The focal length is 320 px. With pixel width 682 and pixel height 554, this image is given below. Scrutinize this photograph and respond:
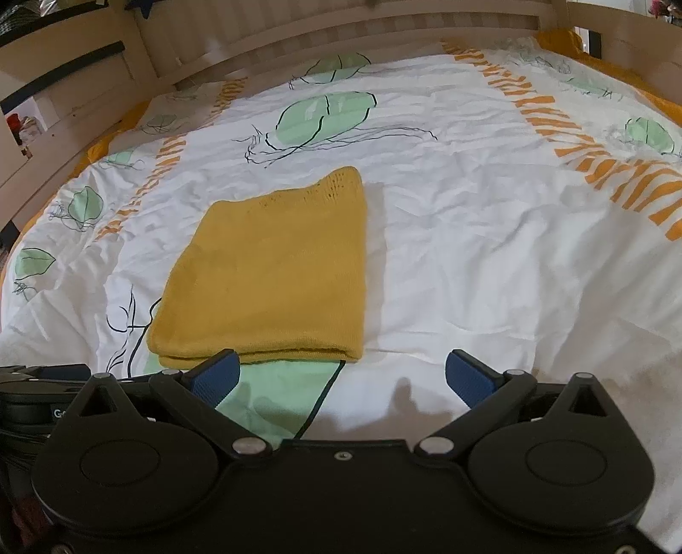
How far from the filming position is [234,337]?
21.7cm

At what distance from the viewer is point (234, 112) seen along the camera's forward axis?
2.713 feet

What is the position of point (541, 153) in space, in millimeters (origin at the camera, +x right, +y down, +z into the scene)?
(245, -157, 319)

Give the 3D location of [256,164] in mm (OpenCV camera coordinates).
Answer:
(-155, -201, 519)

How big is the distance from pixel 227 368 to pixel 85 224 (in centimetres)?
74.4

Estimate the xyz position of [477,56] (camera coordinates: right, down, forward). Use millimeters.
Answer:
(378, -634, 684)

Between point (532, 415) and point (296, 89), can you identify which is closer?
point (532, 415)

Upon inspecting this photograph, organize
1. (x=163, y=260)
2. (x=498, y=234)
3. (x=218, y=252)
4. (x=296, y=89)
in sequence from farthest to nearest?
(x=296, y=89) → (x=163, y=260) → (x=218, y=252) → (x=498, y=234)

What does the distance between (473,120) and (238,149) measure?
458mm

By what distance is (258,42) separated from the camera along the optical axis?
1003 millimetres

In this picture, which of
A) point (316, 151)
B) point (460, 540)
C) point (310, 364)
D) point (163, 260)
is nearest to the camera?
point (460, 540)

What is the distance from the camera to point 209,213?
36.1cm

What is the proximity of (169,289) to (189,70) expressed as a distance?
1367mm

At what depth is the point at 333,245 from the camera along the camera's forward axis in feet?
0.834

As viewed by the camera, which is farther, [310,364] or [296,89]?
[296,89]

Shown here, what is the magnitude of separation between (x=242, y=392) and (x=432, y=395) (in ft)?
0.431

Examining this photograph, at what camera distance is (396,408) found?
18.1 cm

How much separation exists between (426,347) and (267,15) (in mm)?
1389

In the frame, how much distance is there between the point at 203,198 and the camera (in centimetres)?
47.5

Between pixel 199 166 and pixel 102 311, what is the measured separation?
0.366 meters

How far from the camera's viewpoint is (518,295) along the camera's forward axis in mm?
208

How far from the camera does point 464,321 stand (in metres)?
0.207
